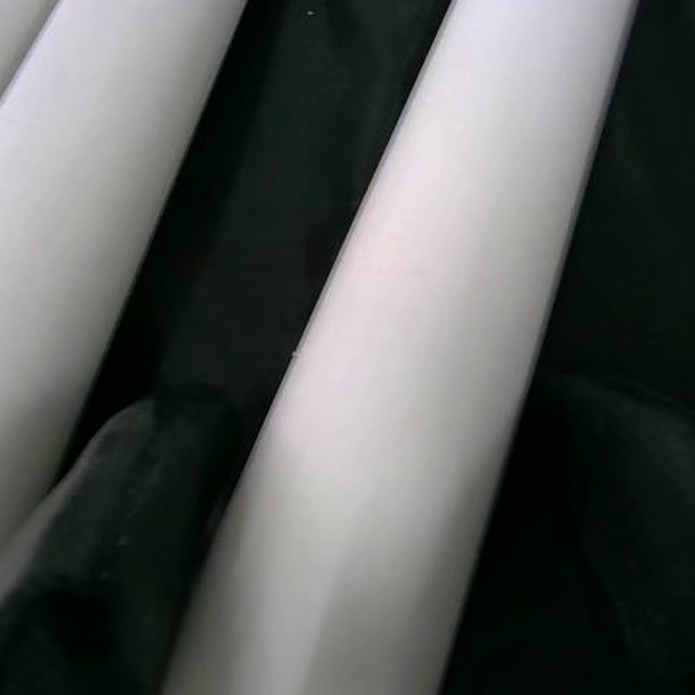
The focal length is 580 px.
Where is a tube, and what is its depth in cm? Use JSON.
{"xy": [330, 587], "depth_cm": 7.1}
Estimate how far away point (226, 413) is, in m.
0.086
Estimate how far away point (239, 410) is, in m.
0.094
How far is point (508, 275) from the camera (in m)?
0.087
